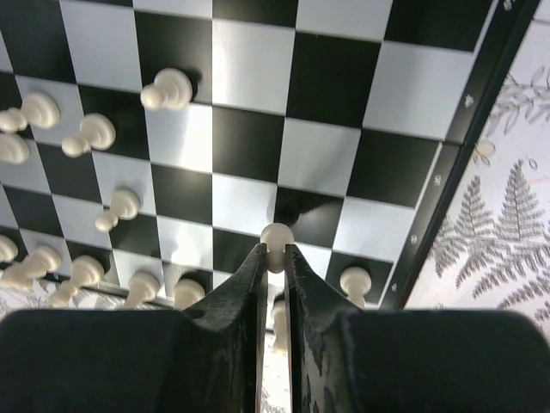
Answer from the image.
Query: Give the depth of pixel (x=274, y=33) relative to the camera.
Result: About 12 cm.
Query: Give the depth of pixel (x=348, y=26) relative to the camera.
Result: About 12 cm.
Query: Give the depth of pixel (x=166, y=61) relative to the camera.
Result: About 14 cm.
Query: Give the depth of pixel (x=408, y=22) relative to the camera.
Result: About 12 cm.
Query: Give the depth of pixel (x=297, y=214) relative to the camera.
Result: About 16 cm.
